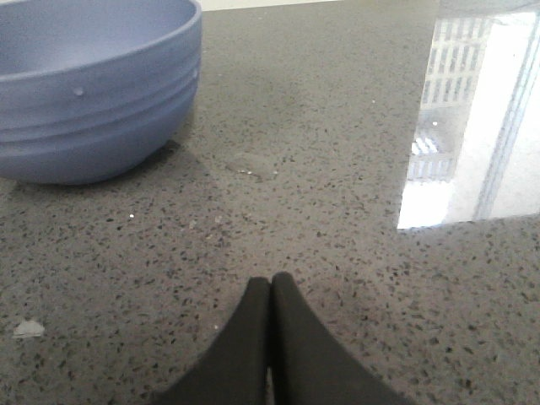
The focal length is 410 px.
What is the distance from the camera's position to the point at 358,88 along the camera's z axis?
30.9 cm

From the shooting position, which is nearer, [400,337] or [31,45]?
[400,337]

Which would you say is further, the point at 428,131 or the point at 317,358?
the point at 428,131

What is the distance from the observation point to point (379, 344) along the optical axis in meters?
0.140

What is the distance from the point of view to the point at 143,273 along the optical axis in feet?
0.559

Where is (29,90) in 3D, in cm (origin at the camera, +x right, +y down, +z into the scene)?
(-9.3, -3.9, 15.8)

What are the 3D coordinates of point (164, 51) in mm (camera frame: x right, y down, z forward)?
(-45, -59, 172)

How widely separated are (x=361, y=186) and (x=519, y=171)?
8.3 cm

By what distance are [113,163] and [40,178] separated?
0.107 feet

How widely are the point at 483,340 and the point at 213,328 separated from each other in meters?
0.093

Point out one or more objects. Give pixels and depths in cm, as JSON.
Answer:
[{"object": "grey stone counter", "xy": [337, 168], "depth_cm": 22.5}]

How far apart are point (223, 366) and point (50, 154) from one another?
0.146m

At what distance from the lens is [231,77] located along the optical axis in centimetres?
33.6

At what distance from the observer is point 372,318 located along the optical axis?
0.149m

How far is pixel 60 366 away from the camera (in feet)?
0.457

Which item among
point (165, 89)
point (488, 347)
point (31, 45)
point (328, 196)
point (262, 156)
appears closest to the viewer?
point (488, 347)

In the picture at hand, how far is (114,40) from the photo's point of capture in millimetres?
282

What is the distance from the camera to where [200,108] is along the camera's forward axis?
0.291 m
